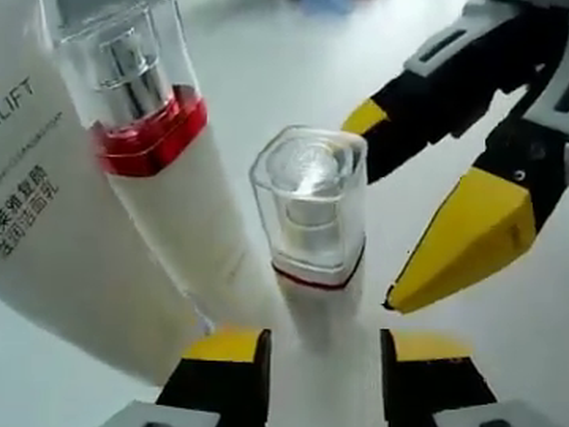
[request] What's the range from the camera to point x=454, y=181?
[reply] 23.6 cm.
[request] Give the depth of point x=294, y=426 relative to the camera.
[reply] 14.3 cm.
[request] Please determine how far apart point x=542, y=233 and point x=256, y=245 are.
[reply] 20.7 cm.
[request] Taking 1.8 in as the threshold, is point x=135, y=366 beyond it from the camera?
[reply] Yes.
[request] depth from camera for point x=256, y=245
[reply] 22.3 cm.
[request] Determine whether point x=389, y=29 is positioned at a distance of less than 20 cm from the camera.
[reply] No.
